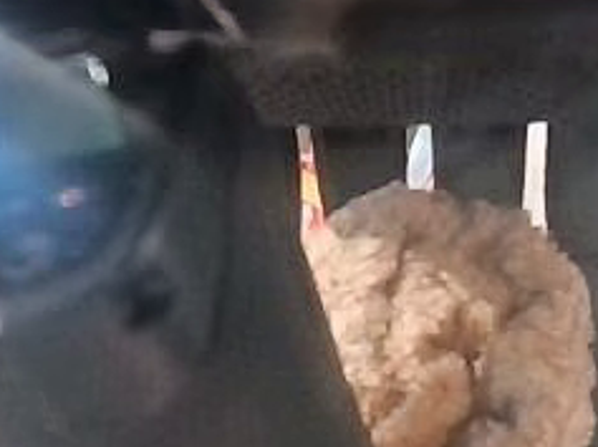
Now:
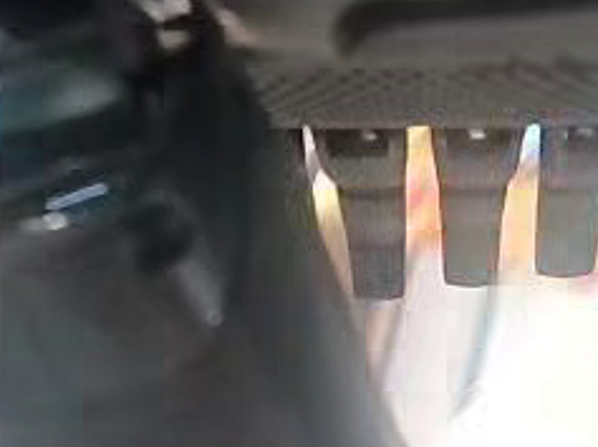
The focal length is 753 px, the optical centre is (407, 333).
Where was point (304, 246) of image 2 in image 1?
on the gripper
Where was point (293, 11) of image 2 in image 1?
on the gripper
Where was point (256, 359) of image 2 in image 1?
on the gripper
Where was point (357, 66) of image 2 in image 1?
on the gripper
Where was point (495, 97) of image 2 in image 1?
on the gripper
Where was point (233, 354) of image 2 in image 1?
on the gripper
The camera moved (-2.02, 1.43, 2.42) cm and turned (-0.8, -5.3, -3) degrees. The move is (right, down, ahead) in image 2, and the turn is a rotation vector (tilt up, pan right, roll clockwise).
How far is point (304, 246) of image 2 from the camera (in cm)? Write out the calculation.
In image 1: it moves with the camera, so can't triangulate
Depth: about 6.6 cm
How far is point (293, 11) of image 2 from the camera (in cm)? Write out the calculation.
In image 1: it moves with the camera, so can't triangulate
Depth: about 5.5 cm
